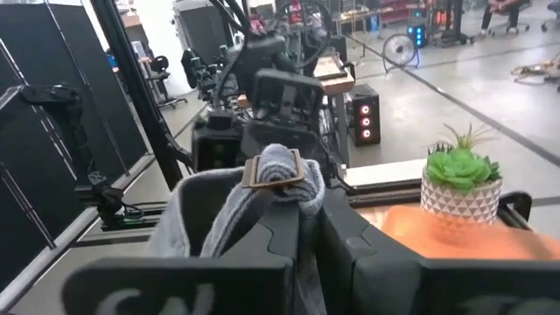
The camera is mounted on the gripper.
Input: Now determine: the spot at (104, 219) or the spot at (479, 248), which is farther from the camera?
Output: the spot at (104, 219)
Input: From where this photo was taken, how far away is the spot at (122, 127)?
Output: 357.9 centimeters
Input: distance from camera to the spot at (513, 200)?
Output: 60.8 centimeters
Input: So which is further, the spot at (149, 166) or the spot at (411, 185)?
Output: the spot at (149, 166)
